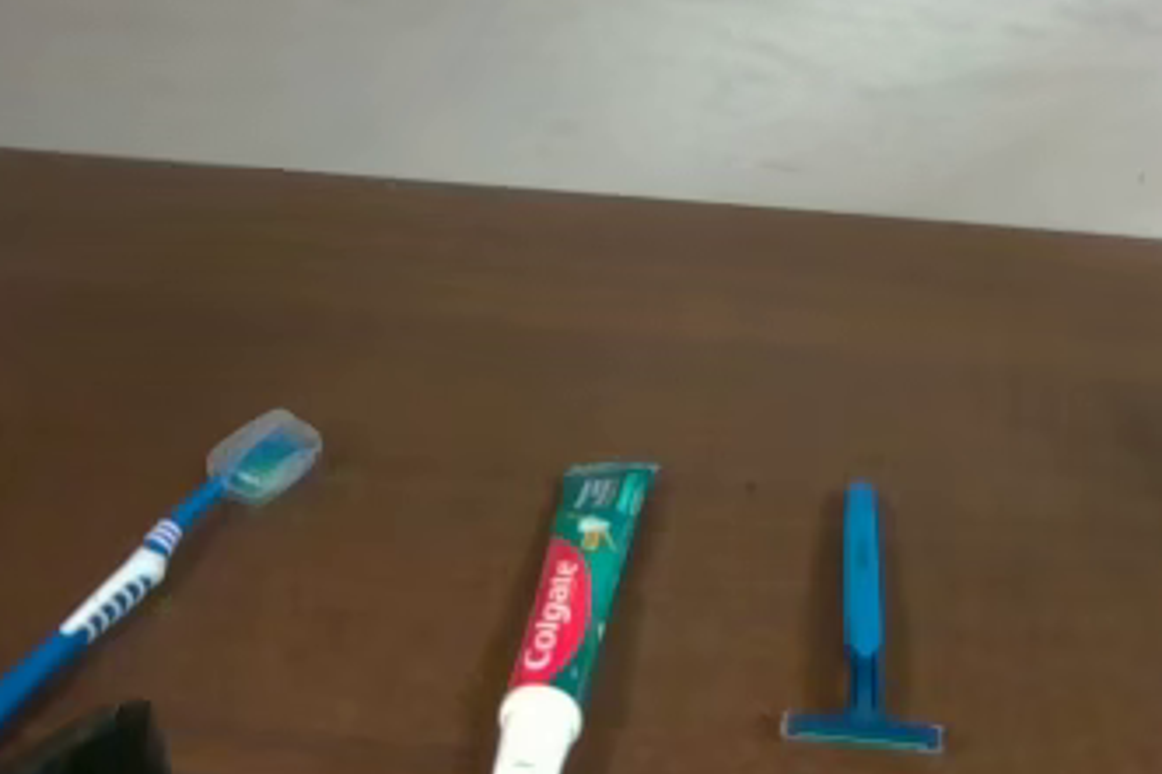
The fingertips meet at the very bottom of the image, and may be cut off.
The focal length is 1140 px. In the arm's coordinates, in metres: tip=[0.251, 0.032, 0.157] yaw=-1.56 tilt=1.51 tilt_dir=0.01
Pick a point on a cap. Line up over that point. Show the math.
Cap: at (540, 719)
Where the gripper would land: below the picture
Offset right in the picture ≈ -0.042 m
Offset up in the picture ≈ 0.136 m
Picture right, in the arm's axes = (cos(yaw), sin(yaw)) = (cos(-1.56), sin(-1.56)) = (0.011, -1.000)
Picture up, in the arm's axes = (-sin(yaw), cos(yaw)) = (1.000, 0.011)
Move = offset right × picture right + offset up × picture up = -0.042 × (0.011, -1.000) + 0.136 × (1.000, 0.011) = (0.136, 0.043) m
Goal = tip + move = (0.251, 0.032) + (0.136, 0.043) = (0.387, 0.075) m
Distance to move = √(0.136² + 0.043²) = 0.143 m
Lined up already (within 0.02 m)? 0.143 ≥ 0.02, so no
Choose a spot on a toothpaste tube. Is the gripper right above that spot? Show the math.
Toothpaste tube: at (603, 488)
Where the gripper would land: below the picture
Offset right in the picture ≈ -0.037 m
Offset up in the picture ≈ 0.241 m
Picture right, in the arm's axes = (cos(yaw), sin(yaw)) = (cos(-1.56), sin(-1.56)) = (0.011, -1.000)
Picture up, in the arm's axes = (-sin(yaw), cos(yaw)) = (1.000, 0.011)
Move = offset right × picture right + offset up × picture up = -0.037 × (0.011, -1.000) + 0.241 × (1.000, 0.011) = (0.241, 0.040) m
Goal = tip + move = (0.251, 0.032) + (0.241, 0.040) = (0.492, 0.072) m
Distance to move = √(0.241² + 0.040²) = 0.244 m
Lined up (within 0.02 m)? 0.244 ≥ 0.02, so no
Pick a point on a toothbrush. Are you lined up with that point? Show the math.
Toothbrush: at (267, 453)
Where the gripper would land: below the picture
Offset right in the picture ≈ -0.154 m
Offset up in the picture ≈ 0.255 m
Picture right, in the arm's axes = (cos(yaw), sin(yaw)) = (cos(-1.56), sin(-1.56)) = (0.011, -1.000)
Picture up, in the arm's axes = (-sin(yaw), cos(yaw)) = (1.000, 0.011)
Move = offset right × picture right + offset up × picture up = -0.154 × (0.011, -1.000) + 0.255 × (1.000, 0.011) = (0.253, 0.157) m
Goal = tip + move = (0.251, 0.032) + (0.253, 0.157) = (0.504, 0.189) m
Distance to move = √(0.253² + 0.157²) = 0.298 m
Lined up (within 0.02 m)? 0.298 ≥ 0.02, so no
